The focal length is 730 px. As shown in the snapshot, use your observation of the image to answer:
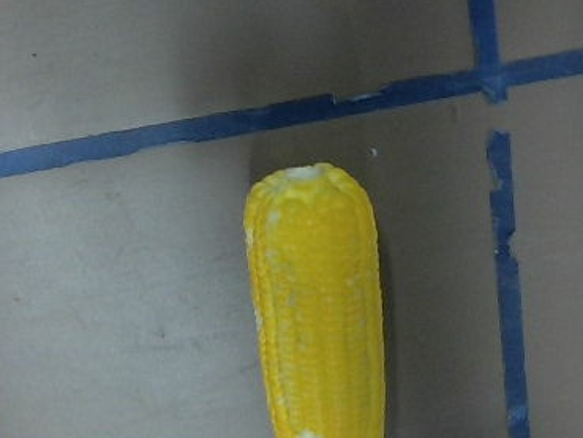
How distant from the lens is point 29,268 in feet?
0.985

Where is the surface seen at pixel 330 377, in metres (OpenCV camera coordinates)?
(0.015, 0.059, 0.276)

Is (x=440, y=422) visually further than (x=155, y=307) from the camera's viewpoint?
Yes

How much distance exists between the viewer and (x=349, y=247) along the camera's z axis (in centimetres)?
26.6

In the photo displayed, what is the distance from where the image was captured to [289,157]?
29.6 centimetres

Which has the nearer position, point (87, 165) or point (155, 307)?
point (87, 165)

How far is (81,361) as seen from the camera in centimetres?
31.6

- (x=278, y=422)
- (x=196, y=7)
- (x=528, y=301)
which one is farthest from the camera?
(x=528, y=301)

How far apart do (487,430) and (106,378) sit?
0.176 metres

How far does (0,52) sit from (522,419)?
0.904ft

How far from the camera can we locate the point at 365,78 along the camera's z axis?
289 millimetres

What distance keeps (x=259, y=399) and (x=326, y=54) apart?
6.06 inches

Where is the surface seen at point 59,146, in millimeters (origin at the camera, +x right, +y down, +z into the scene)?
(-92, -29, 285)

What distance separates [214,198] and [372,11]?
95 millimetres

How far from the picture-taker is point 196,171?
0.965 ft

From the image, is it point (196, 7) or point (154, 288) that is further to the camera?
point (154, 288)

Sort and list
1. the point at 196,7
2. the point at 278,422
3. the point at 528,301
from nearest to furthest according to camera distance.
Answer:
the point at 196,7, the point at 278,422, the point at 528,301

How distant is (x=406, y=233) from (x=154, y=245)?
0.106m

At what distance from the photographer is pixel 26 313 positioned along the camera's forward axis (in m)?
0.306

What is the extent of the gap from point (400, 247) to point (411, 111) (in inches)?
2.27

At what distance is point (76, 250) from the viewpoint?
0.300 metres

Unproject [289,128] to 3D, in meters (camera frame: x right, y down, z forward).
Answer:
(-0.001, -0.036, 0.292)

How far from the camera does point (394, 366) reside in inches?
13.01
